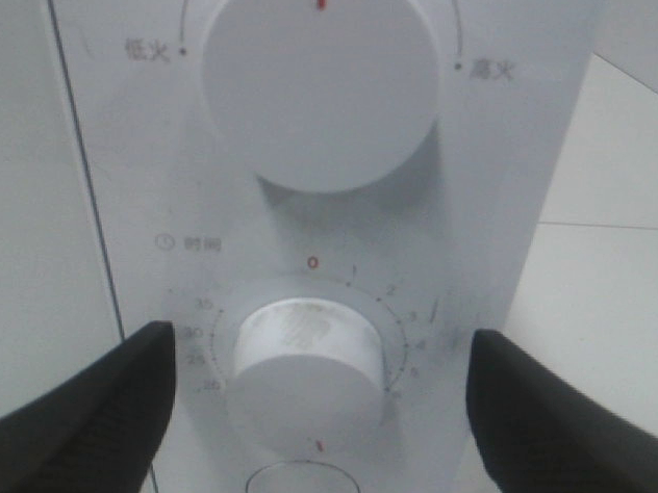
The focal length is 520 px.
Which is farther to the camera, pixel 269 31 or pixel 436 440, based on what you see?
pixel 436 440

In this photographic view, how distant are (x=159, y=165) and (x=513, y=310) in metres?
0.250

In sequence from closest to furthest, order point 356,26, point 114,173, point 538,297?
point 356,26, point 114,173, point 538,297

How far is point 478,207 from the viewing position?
0.107m

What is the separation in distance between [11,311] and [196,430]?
0.181ft

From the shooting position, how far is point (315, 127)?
8.2 centimetres

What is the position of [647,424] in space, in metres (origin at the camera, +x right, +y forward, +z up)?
(0.145, 0.243, -0.081)

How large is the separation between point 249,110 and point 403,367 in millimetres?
78

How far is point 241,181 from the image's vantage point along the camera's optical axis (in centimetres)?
10.2

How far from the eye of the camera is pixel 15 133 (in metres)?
0.097

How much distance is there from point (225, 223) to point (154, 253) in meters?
0.018

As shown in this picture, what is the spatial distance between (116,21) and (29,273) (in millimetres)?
60

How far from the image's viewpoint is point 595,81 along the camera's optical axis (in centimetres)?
63.7

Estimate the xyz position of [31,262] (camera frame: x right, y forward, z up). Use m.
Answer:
(-0.064, 0.114, -0.003)

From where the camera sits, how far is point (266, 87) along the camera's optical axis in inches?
3.10

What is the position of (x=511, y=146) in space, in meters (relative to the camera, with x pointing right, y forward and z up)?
(0.035, 0.100, 0.019)

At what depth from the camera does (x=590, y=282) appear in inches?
12.93

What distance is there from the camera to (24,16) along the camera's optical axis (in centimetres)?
8.6

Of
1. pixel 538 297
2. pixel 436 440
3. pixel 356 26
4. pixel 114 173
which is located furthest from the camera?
pixel 538 297

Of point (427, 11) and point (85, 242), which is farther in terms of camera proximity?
point (85, 242)

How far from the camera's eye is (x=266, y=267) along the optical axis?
0.373 ft

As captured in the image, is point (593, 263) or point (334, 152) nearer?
point (334, 152)
